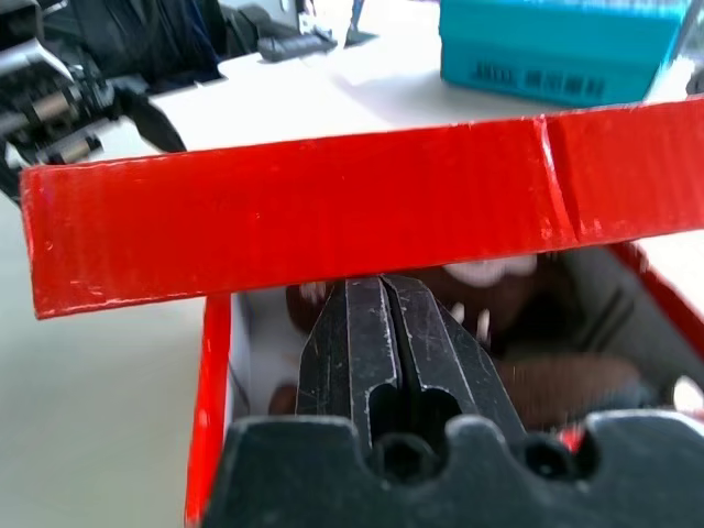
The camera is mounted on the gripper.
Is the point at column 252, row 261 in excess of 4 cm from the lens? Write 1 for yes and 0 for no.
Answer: 1
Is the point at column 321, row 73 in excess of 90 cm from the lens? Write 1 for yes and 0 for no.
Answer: 0
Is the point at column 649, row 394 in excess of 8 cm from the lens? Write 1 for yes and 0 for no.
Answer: 1
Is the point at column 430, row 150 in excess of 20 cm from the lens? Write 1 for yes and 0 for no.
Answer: 0
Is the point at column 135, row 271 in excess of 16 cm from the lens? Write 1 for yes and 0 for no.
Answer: 0
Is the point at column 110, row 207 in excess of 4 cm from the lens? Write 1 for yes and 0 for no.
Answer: 1
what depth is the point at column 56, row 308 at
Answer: 8.5 cm.
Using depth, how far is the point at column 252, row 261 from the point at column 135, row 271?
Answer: 2.3 cm.
